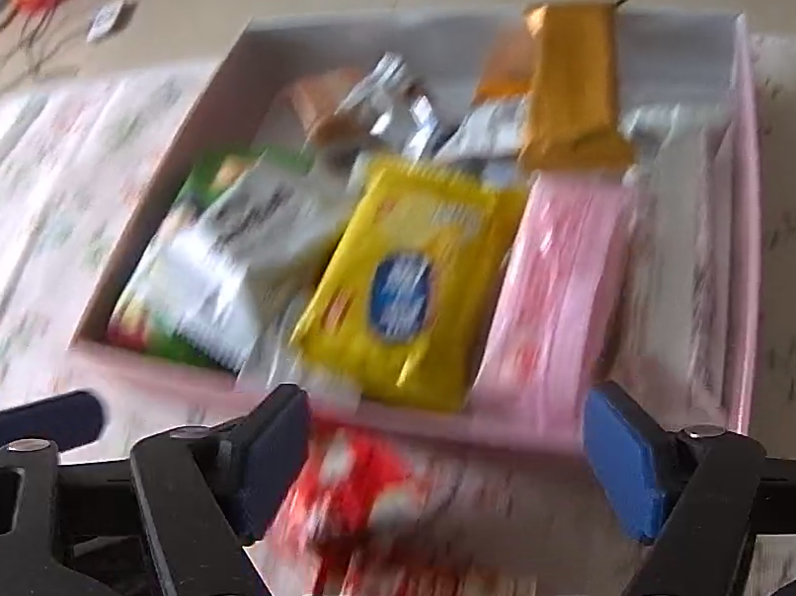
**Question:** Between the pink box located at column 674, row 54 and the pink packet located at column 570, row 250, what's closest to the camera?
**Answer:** The pink packet

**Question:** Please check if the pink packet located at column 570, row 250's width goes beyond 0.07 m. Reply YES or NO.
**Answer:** NO

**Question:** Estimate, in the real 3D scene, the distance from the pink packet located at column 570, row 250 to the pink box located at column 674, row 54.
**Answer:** Approx. 0.136 m

